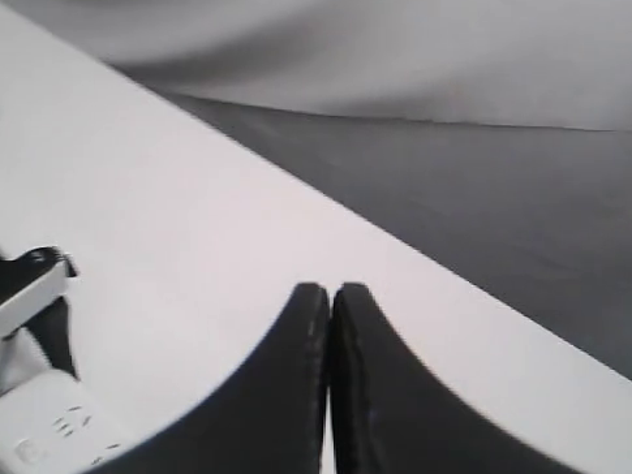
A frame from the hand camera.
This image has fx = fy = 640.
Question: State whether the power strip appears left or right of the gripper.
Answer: Left.

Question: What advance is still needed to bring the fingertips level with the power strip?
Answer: Approx. 26.1 centimeters.

